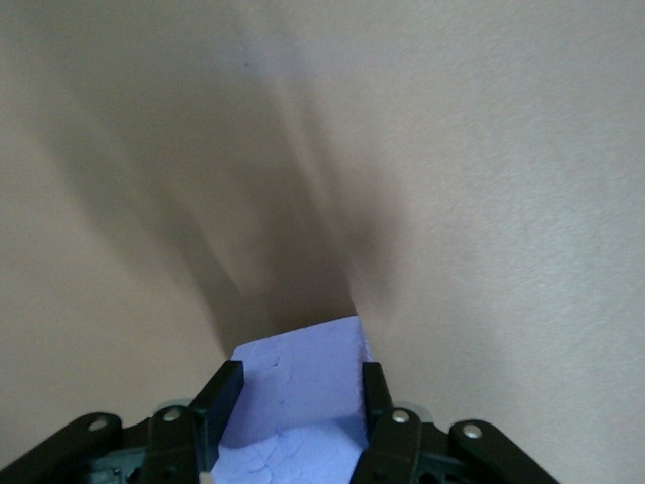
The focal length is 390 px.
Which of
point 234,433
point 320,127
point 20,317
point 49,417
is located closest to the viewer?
point 234,433

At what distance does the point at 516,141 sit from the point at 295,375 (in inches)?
4.61

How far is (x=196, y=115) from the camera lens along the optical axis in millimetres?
157

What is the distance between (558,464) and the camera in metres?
0.189

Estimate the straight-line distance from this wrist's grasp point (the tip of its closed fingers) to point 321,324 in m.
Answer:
0.030

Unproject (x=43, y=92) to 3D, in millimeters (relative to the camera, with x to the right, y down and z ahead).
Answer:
(-120, -65, 165)

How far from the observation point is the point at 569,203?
5.73 inches

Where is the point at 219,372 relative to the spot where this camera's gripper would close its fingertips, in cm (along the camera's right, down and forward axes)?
(-3.0, -1.5, -1.8)

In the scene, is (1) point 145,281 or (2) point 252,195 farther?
(1) point 145,281

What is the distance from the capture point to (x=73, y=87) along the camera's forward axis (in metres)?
0.162

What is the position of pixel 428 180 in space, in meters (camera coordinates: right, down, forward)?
(0.040, -0.025, 0.151)

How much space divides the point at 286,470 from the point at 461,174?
12.0cm

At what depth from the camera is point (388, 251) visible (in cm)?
16.5

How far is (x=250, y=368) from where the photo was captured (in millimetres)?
155

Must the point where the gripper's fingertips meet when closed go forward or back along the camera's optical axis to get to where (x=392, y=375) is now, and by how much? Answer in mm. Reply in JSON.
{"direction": "forward", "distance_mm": 23}

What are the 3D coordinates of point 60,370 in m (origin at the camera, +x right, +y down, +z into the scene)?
(-0.154, 0.072, 0.225)

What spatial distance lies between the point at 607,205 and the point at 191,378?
0.681 feet

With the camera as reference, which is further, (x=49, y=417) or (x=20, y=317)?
(x=49, y=417)

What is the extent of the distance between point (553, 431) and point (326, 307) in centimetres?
12.3

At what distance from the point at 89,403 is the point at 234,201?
0.165 m

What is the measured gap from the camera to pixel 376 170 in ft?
0.503

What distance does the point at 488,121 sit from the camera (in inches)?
5.52

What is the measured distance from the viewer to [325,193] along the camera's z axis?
0.160 metres

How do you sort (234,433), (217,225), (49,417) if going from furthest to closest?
(49,417), (217,225), (234,433)

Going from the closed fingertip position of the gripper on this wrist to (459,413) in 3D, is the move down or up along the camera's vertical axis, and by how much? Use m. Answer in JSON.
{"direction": "down", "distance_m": 0.019}

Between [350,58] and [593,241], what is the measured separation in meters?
0.115
